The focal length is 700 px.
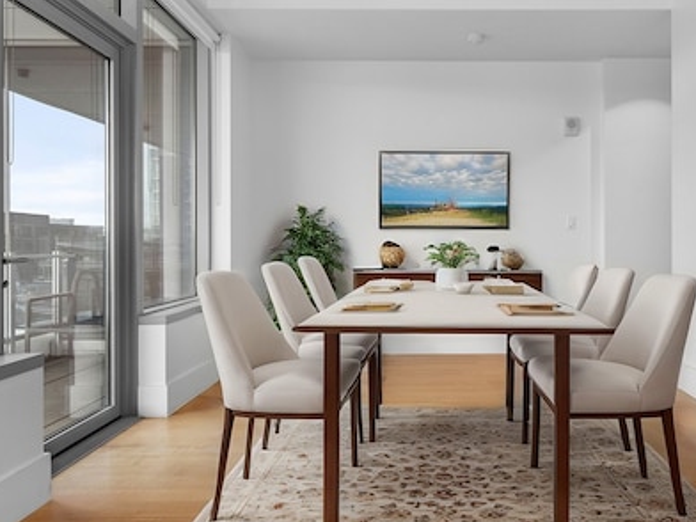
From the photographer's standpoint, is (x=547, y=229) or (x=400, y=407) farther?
(x=547, y=229)

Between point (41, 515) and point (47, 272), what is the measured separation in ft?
3.74

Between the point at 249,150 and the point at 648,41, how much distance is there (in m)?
3.35

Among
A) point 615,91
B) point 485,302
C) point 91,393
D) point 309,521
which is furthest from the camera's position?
point 615,91

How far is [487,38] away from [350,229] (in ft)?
6.63

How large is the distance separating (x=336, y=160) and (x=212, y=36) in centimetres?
156

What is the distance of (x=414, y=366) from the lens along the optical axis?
5.63 meters

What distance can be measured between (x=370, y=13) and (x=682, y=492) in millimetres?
3667

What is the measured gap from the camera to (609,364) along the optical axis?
2.57 metres

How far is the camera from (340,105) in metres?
6.29

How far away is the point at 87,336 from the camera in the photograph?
3730mm

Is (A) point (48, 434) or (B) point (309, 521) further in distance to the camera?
(A) point (48, 434)

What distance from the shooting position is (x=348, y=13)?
192 inches

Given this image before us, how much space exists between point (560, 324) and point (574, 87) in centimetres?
446

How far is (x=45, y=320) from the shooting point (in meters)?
3.31

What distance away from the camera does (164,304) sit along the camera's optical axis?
15.1 feet

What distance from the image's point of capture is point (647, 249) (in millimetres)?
5863

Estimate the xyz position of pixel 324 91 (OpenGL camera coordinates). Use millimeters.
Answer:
(-201, 1505, -6297)

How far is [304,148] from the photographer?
633cm

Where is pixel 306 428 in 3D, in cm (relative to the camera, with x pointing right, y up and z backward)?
(-21, -88, -373)

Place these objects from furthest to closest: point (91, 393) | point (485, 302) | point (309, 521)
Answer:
point (91, 393) → point (485, 302) → point (309, 521)

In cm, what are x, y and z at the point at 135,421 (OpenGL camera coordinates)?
(-115, -88, -397)
